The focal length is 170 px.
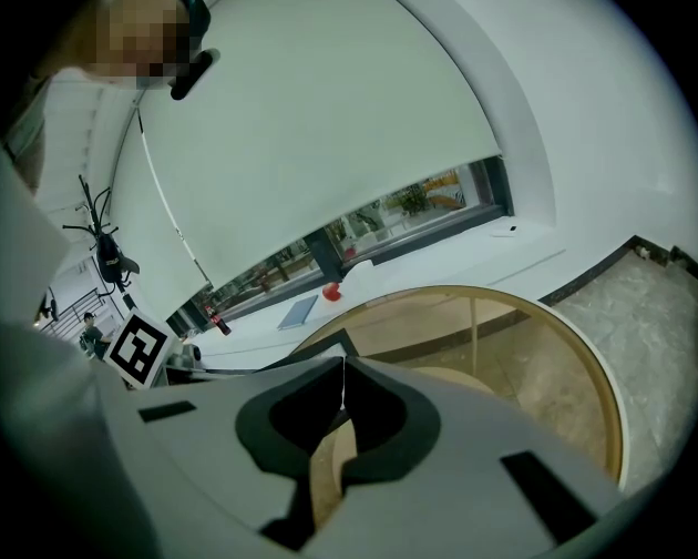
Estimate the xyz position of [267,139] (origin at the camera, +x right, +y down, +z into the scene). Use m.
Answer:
(-0.329, -0.570, 0.520)

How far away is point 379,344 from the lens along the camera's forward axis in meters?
0.421

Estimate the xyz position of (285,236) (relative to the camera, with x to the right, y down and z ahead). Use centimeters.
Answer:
(-28.6, -19.2, 71.3)

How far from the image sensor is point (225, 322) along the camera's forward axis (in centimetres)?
125.7

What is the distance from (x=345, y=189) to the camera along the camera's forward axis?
0.587 meters

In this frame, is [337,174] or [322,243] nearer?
[337,174]

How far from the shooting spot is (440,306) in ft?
1.206

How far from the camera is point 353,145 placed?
50.8 centimetres

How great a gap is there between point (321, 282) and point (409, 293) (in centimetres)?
58.0

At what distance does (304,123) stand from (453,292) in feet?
2.463

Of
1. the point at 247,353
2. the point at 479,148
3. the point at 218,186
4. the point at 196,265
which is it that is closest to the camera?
the point at 479,148

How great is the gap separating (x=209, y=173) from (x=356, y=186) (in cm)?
74.6

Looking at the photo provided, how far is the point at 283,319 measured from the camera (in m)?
0.760

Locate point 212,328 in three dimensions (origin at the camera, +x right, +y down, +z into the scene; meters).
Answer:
(-1.355, 0.494, 1.354)

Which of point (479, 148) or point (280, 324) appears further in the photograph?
point (280, 324)

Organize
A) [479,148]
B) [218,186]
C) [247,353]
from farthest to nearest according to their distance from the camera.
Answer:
[247,353] > [218,186] > [479,148]

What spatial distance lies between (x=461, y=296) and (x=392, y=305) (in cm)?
16.9

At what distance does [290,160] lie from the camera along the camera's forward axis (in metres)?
0.557

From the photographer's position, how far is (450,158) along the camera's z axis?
0.472 metres

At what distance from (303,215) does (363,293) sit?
40.4 cm

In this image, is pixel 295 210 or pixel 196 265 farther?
pixel 196 265

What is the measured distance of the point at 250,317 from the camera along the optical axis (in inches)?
41.31

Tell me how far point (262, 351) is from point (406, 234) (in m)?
0.968
